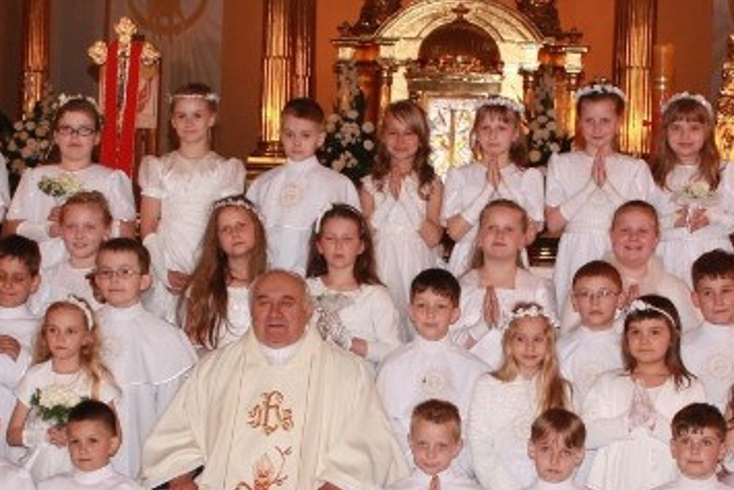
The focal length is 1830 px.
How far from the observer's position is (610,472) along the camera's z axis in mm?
6957

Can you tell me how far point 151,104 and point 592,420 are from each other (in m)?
4.70

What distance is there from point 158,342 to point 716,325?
2.26 meters

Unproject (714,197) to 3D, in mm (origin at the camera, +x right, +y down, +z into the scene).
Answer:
(1589, -215, 8446)

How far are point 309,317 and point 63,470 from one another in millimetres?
1165

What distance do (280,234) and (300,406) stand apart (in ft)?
6.90

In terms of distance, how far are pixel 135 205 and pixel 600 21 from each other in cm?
1166

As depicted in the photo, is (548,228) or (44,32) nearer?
(548,228)

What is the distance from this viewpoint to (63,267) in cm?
809

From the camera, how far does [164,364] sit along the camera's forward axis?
24.0 ft

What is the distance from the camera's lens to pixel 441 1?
17459 mm

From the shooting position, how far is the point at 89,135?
821cm

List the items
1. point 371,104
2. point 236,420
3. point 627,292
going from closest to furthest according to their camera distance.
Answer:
1. point 236,420
2. point 627,292
3. point 371,104

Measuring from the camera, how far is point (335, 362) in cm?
654

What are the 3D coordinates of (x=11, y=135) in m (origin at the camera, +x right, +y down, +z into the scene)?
(-3.09, -0.95, 15.85)

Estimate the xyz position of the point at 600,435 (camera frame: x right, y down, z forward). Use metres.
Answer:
(0.89, 0.72, 6.95)

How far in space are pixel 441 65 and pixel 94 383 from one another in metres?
10.8

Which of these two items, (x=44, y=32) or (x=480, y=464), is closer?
(x=480, y=464)

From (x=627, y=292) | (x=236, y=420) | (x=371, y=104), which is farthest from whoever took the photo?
(x=371, y=104)

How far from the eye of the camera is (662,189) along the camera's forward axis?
8573 millimetres

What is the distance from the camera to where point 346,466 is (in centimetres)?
637

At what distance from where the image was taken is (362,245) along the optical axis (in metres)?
7.55
